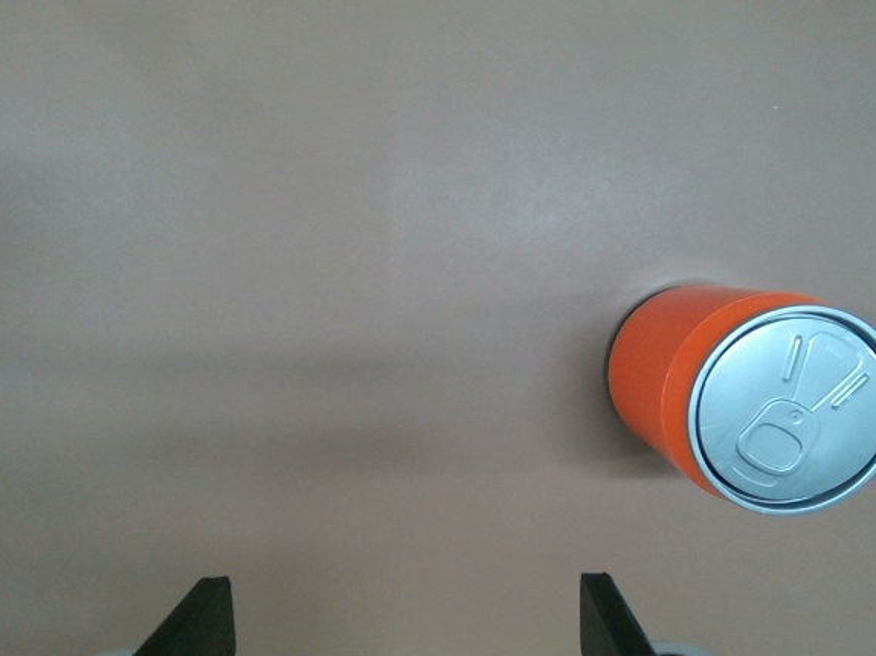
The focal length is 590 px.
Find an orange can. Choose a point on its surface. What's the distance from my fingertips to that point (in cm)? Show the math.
Where the fingertips would meet: at (407, 583), depth ≈ 16.4 cm
Orange can: at (766, 392), depth ≈ 44.0 cm
Ahead = object depth - fingertip depth = 44.0 - 16.4 = 27.6 cm
Right of the fingertips ≈ 25.1 cm
Down from the fingertips ≈ -4.2 cm
Distance = √(ahead² + right² + down²) = √(27.6² + 25.1² + (-4.2)²) = 37.5 cm
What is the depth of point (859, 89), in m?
0.59
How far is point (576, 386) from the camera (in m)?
0.65
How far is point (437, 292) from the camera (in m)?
0.63
